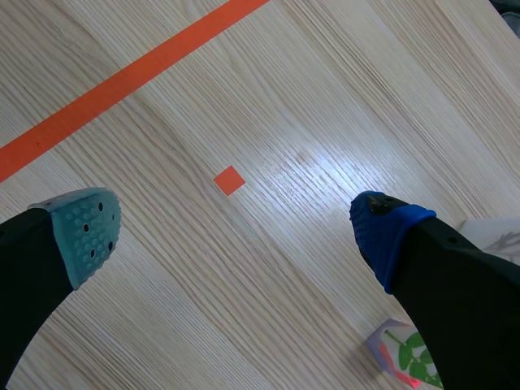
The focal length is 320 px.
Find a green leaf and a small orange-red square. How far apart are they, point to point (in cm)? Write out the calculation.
Green leaf: pixel (405, 351), depth ~ 24.0 cm
Small orange-red square: pixel (228, 180), depth ~ 26.8 cm
Difference in the image plane ~ 19.0 cm
Depth difference = 26.8 - 24.0 = 2.8 cm
Distance = sqrt(difference in the image plane**2 + depth difference**2) = sqrt(19.0**2 + 2.8**2) = 19.2 cm
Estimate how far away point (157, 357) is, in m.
0.236
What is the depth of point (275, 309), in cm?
26.4
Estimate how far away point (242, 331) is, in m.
0.255
